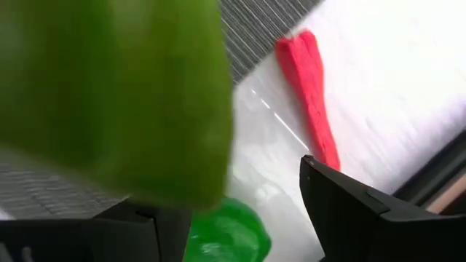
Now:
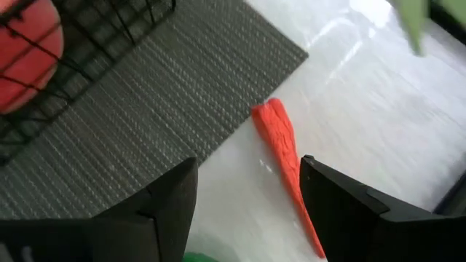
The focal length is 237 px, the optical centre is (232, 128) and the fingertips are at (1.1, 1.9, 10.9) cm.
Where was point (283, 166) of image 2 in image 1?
[309, 110]
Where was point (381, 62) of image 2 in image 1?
out of view
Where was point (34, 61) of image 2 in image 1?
out of view
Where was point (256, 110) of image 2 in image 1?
[284, 44]
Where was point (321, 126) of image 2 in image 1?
[352, 65]
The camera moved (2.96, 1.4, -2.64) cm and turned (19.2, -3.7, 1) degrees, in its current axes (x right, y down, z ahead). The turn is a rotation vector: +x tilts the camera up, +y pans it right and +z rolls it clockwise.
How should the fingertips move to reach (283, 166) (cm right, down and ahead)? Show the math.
Same point in image 1: (309, 110)
Lens distortion: small
Corrected for the turn = (309, 110) rotated by (-19.2, 3.7, -1) degrees = (330, 190)
Shift in x = 330 - 283 = 47 px
Pixels from centre = 330 - 232 = 98 px
Depth = (focal length * move right - pixels from centre * move ahead) / shift = (237 * 2.96 - 98 * (-2.64)) / 47 = (701.52 - (-258.72)) / 47 = 960.24 / 47 = 20.4 cm
Right of the camera = (x - centre x) * depth / focal length = (283 - 232) * 20.4 / 237 = 4.4 cm
Down from the camera = (y - centre y) * depth / focal length = (166 - 128) * 20.4 / 237 = 3.3 cm
From the fingertips = (right, down, depth) - fingertips = (4.4, 3.3, 20.4) - (1.1, 1.9, 10.9) = (3.3, 1.4, 9.5) cm
If I closed now, would that point be between the fingertips? no
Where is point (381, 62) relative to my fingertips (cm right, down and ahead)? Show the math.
Same point in image 1: out of view, so can't triangulate
Depth by eye: about 24.1 cm
Right of the camera: about 15.4 cm
Down from the camera: about -6.8 cm
From the fingertips = (right, down, depth) - fingertips = (15.4, -6.8, 24.1) - (1.1, 1.9, 10.9) = (14.3, -8.7, 13.2) cm
If I closed now, would that point be between the fingertips? no
